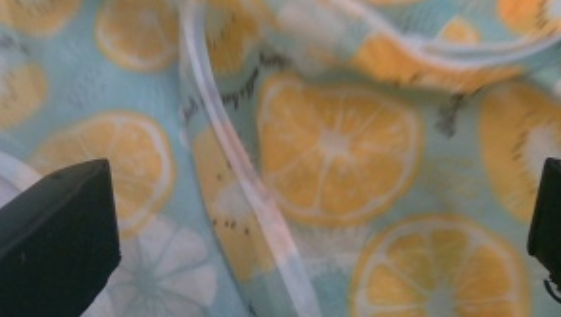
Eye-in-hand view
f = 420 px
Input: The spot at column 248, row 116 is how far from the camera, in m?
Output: 0.148 m.
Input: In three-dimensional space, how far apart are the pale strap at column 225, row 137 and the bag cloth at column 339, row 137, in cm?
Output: 3.9 cm.
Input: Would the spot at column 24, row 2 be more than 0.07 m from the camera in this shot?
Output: Yes.
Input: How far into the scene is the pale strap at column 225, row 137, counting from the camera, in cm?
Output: 14.4 cm.
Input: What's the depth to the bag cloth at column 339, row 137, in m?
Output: 0.143 m.
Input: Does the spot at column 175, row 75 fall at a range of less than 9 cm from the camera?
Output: No.
